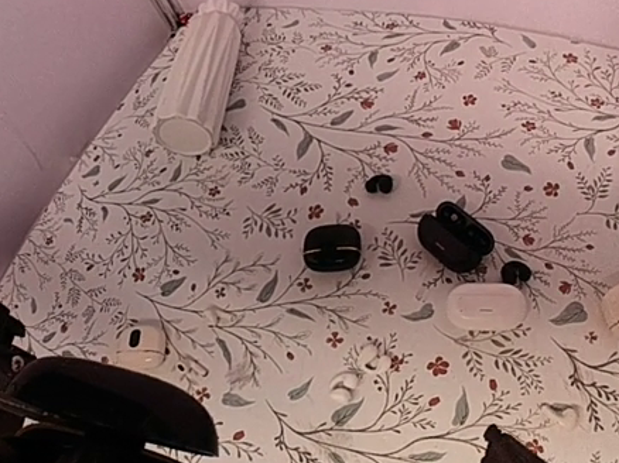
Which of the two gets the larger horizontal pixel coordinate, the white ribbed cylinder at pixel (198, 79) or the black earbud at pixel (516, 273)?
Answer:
The black earbud.
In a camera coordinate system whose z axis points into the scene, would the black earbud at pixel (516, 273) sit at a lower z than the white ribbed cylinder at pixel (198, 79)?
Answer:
Yes.
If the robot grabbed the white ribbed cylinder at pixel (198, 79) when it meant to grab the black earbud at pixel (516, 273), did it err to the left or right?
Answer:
Left.
